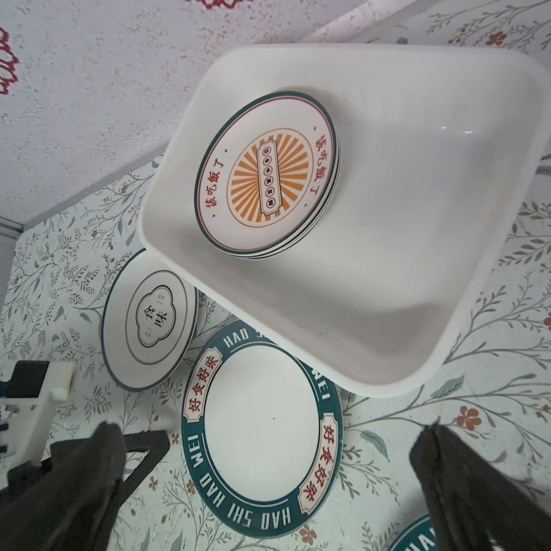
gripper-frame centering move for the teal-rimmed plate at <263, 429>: left by 2 centimeters and down by 18 centimeters
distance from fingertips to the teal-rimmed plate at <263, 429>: 23 centimeters
